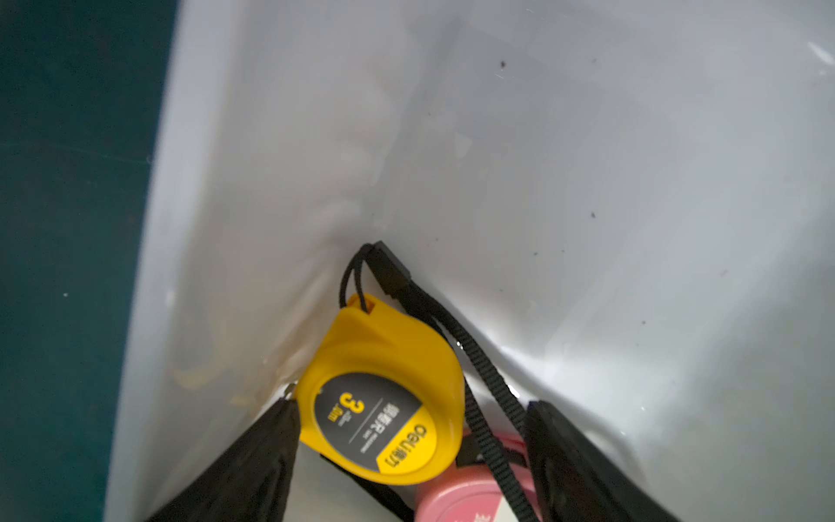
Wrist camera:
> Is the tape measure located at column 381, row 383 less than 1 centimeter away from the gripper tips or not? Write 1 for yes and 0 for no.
0
